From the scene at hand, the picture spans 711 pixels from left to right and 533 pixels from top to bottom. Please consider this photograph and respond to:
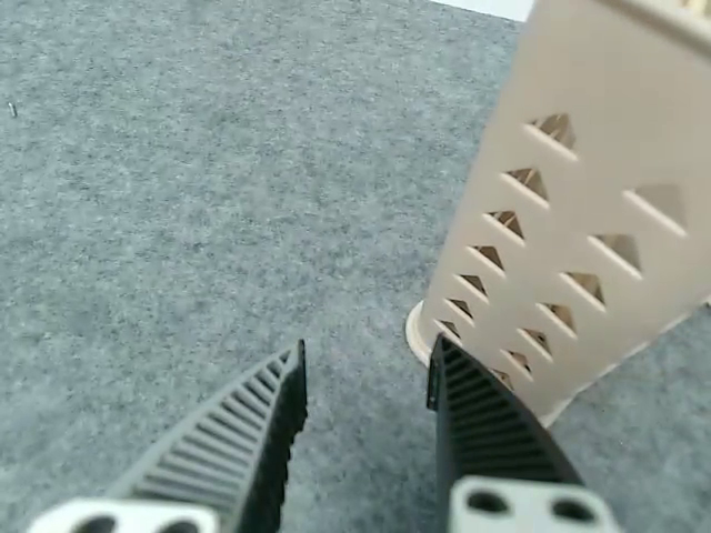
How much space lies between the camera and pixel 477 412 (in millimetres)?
98

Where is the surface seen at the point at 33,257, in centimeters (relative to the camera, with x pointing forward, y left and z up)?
(19.4, 11.8, 0.1)

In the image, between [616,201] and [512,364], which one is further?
[512,364]

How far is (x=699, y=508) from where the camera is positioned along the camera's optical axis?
18.0 centimetres

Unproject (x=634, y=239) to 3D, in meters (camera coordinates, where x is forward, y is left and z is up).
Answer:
(0.096, -0.055, 0.004)

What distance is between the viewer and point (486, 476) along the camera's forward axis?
8.0cm

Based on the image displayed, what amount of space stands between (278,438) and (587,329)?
73 mm

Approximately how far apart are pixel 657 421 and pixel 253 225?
17.8 centimetres

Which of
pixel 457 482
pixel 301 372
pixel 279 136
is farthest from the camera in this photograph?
pixel 279 136

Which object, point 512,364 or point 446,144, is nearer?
point 512,364

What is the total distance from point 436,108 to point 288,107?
80mm

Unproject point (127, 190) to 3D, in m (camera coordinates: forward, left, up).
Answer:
(0.217, 0.092, 0.030)

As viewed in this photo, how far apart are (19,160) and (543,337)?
219 mm

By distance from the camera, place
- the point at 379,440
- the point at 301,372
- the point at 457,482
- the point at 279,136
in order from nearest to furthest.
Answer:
the point at 457,482 < the point at 301,372 < the point at 379,440 < the point at 279,136

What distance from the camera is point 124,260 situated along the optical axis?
7.84 inches

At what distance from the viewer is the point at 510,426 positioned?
0.306ft

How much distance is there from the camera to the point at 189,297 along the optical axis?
0.194 meters

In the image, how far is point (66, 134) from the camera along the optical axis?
0.229m

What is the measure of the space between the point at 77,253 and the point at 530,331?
167 millimetres

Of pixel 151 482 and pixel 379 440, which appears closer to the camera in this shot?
pixel 151 482

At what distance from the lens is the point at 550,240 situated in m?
0.109

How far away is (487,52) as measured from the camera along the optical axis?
31.0 centimetres

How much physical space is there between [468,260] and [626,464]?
0.113 meters
